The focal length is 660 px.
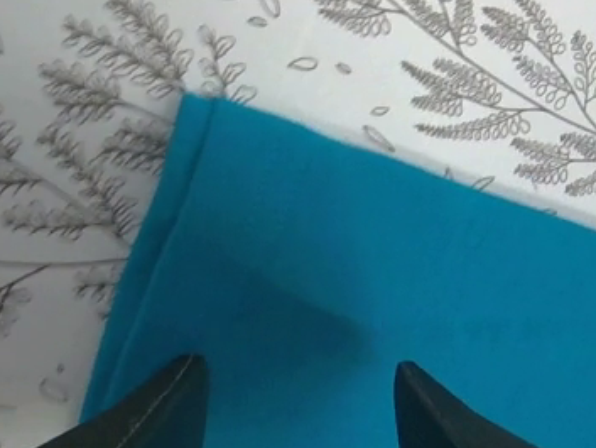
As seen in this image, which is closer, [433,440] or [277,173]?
[433,440]

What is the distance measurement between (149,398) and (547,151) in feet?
0.37

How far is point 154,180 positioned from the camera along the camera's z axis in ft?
0.47

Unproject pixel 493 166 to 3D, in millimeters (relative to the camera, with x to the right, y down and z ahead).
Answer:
(47, -14, 162)

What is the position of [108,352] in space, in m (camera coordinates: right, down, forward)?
(-0.043, 0.029, 0.147)

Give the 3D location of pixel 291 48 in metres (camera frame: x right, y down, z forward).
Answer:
(-0.001, -0.036, 0.143)

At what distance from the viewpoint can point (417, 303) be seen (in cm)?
16.4

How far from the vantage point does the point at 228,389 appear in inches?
6.18

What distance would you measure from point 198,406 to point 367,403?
0.167 feet

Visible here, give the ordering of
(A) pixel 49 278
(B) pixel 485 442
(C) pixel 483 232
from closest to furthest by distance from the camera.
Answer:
(B) pixel 485 442, (A) pixel 49 278, (C) pixel 483 232

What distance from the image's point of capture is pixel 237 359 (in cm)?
15.6

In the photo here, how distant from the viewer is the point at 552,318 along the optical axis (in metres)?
0.18

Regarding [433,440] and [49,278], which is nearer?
[433,440]

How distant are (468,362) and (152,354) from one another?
0.08 metres

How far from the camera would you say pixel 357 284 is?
159mm

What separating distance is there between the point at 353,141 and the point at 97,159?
0.06 metres

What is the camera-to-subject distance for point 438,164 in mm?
158

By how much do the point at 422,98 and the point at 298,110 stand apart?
29mm

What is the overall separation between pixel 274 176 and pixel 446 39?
4.9cm

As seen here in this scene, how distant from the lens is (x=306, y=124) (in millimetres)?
148

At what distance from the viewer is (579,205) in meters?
0.17

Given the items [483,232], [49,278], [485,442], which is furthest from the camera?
[483,232]

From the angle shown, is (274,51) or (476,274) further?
(476,274)
